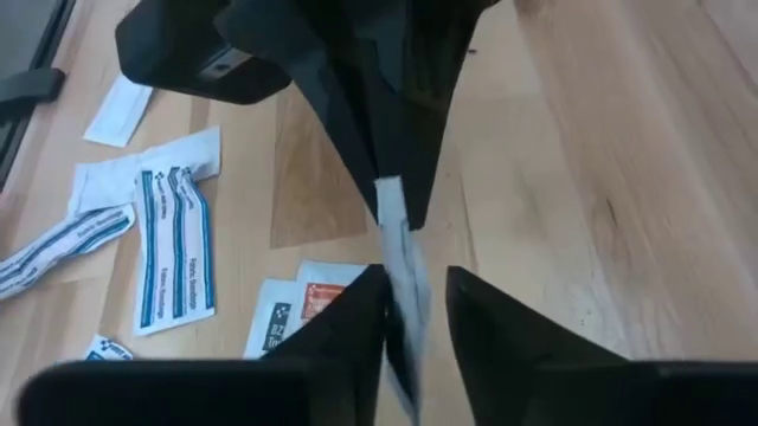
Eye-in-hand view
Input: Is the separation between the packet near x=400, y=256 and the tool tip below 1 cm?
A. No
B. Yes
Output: A.
